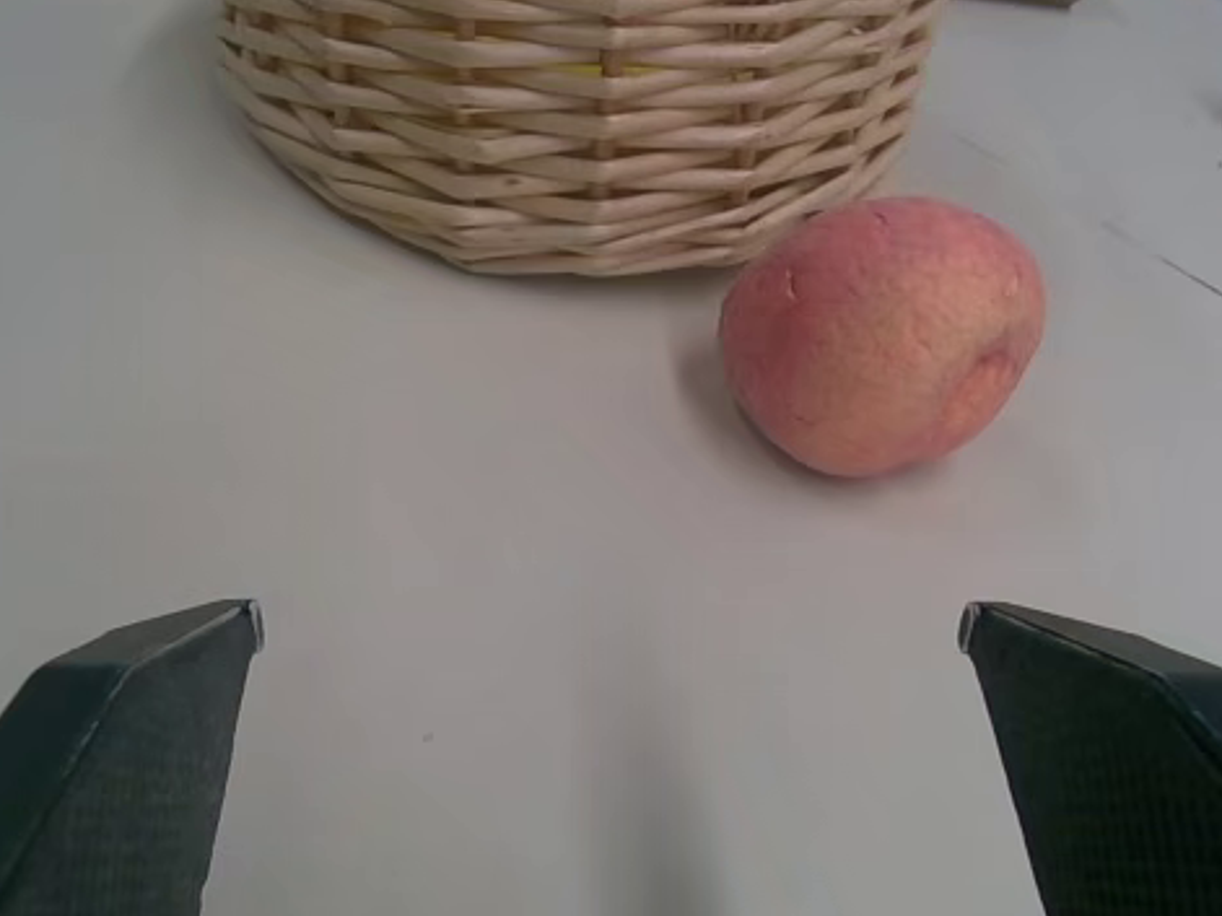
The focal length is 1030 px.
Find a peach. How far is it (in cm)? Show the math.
Location: (883, 330)
Opposite edges: (773, 441), (993, 220)
Span in the image = √((993 − 773)² + (441 − 220)²) = 312 px
Real span ≈ 6.0 cm
Distance from the camera = focal length × real span / span in the image = 1030 × 6.0 / 312 = 19.8 cm
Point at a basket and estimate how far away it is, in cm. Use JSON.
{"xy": [548, 97], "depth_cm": 21.5}
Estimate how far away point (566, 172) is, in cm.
22.6
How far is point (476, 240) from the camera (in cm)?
23.6
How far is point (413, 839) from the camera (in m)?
0.14
